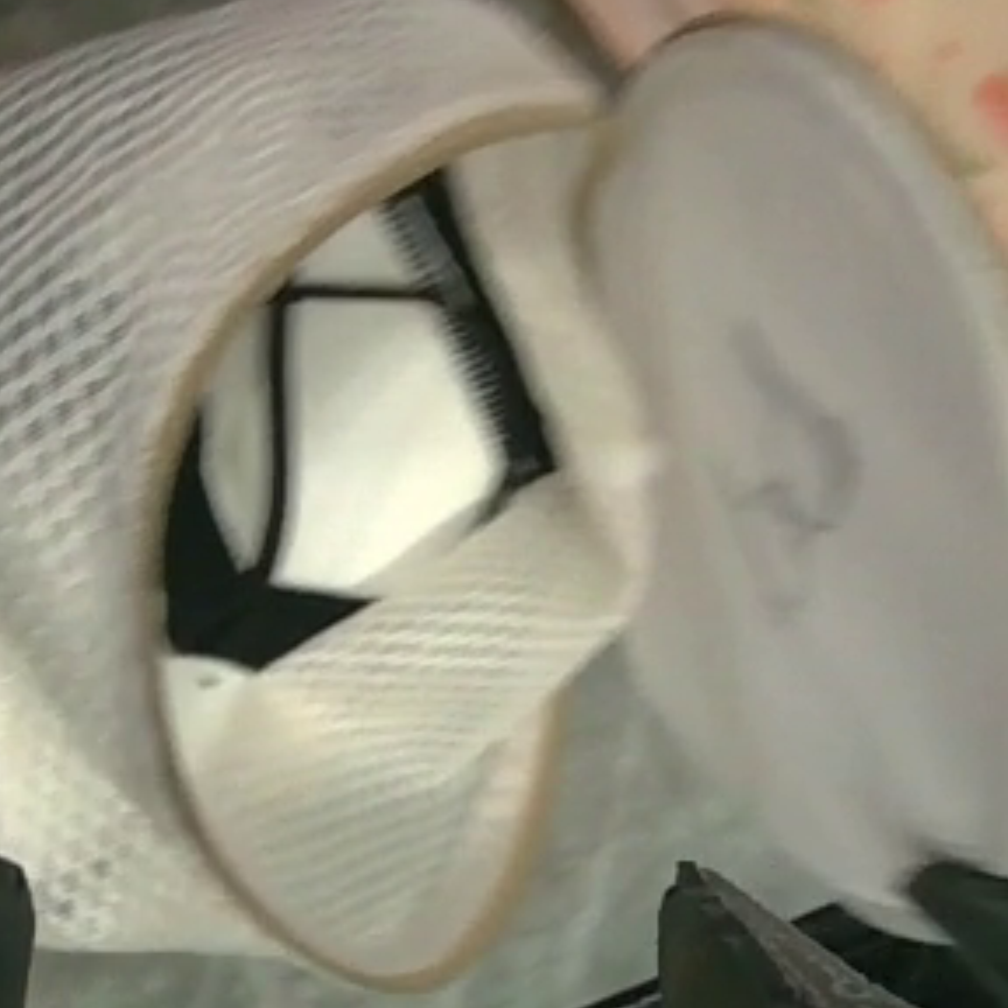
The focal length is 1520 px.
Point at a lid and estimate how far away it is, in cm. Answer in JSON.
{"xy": [873, 631], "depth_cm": 24.4}
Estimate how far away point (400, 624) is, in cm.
27.5
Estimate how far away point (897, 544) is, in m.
0.228
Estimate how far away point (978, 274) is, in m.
0.192
